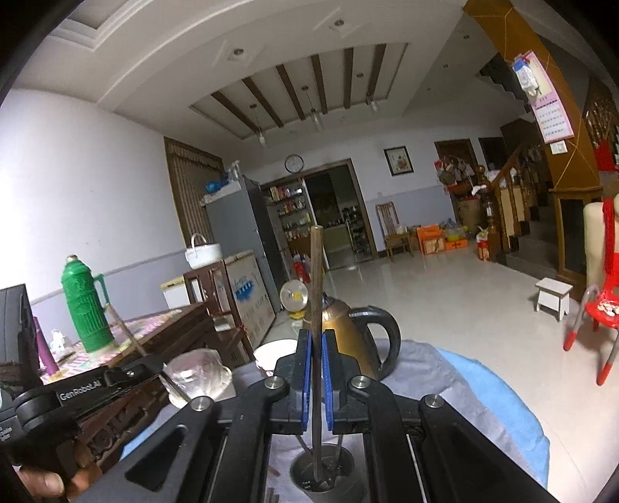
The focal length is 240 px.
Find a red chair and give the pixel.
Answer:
(599, 314)

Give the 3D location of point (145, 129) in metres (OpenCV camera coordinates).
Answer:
(-1.879, -1.600, 1.796)

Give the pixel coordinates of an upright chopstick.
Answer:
(316, 271)

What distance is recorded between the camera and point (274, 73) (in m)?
1.98

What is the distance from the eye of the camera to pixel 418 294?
2.37 meters

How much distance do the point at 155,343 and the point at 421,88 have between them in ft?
16.19

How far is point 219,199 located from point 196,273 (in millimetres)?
1592

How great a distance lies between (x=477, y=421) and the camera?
26.9cm

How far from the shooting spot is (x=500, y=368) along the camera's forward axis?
950 millimetres

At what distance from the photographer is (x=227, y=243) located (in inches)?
115.30

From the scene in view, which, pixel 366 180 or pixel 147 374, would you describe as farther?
pixel 366 180

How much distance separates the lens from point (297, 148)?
4281mm

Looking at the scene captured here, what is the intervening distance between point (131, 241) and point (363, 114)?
4225 mm

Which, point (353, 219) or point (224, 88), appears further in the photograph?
point (353, 219)

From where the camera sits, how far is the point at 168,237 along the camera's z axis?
6.936 feet

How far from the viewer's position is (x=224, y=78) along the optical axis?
167.3cm

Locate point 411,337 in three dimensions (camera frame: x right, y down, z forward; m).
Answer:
(0.741, 0.488, 1.654)

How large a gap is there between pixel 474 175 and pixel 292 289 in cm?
457.7

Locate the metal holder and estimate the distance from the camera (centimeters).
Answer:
(348, 462), 22.4 centimeters
